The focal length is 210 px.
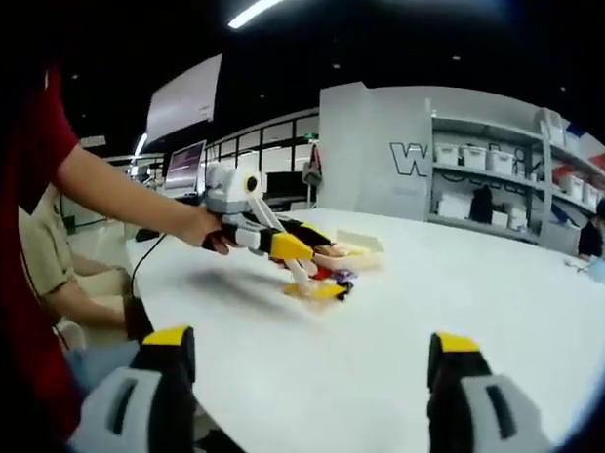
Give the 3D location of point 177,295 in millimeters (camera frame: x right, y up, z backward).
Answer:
(-185, -98, -246)

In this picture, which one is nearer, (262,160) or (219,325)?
(219,325)

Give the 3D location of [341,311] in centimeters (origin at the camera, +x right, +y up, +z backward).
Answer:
(4.7, -10.5, -23.5)

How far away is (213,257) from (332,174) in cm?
254.9

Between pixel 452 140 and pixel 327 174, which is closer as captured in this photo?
pixel 452 140

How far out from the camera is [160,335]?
3.04 inches

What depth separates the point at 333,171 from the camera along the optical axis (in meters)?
2.740

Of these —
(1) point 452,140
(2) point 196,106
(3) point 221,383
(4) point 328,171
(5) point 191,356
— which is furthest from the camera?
(4) point 328,171

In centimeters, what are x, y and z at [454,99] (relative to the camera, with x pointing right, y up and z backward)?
(201.2, 177.9, -179.3)

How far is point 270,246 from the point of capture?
0.234 metres

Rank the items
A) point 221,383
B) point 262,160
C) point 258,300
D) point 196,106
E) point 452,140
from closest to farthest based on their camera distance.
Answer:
point 221,383 < point 258,300 < point 196,106 < point 452,140 < point 262,160

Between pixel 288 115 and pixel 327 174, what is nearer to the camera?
pixel 327 174

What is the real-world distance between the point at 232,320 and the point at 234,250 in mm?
269

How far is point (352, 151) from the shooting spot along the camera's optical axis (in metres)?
2.549

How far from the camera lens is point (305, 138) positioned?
11.624ft

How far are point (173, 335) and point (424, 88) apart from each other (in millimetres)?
3283

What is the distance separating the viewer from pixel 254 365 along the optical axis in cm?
14.5

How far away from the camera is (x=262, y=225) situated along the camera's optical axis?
259 millimetres

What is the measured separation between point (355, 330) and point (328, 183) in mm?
2721

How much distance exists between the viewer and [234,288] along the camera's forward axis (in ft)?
0.933

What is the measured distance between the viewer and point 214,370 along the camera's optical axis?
0.432 ft

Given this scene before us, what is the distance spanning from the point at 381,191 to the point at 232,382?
1.311 m

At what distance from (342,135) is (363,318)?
9.092 ft
